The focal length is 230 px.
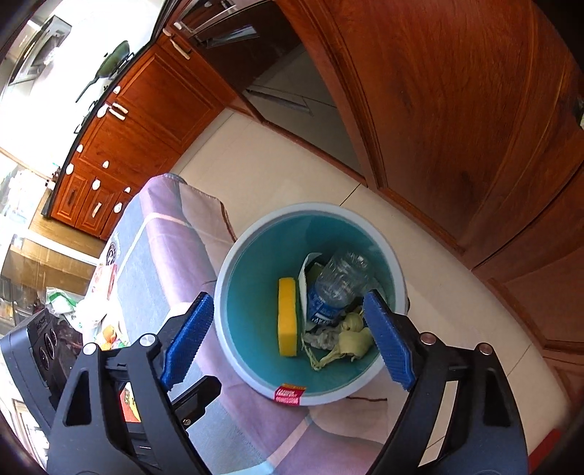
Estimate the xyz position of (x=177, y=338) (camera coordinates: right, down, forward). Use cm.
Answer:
(-4.3, 4.0, 7.3)

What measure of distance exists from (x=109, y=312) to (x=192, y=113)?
3.960 feet

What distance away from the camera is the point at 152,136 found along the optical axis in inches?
41.66

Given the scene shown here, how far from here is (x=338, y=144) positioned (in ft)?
1.778

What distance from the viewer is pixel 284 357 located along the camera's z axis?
0.306 meters

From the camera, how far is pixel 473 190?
0.755 feet

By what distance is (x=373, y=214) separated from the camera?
653 mm

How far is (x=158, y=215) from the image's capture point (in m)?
0.370

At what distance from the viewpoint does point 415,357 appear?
0.206 feet

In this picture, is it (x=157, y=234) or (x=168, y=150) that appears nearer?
(x=157, y=234)

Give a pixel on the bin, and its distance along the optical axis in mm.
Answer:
(251, 376), 224 mm

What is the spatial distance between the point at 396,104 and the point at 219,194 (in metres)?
0.943

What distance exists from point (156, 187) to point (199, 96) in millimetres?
985

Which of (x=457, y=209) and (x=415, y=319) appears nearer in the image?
(x=457, y=209)

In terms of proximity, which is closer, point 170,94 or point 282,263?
point 282,263

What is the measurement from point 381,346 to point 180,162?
4.932ft

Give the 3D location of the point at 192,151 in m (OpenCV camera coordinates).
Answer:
(-0.622, -0.545, 1.282)

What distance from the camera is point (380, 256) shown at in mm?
224
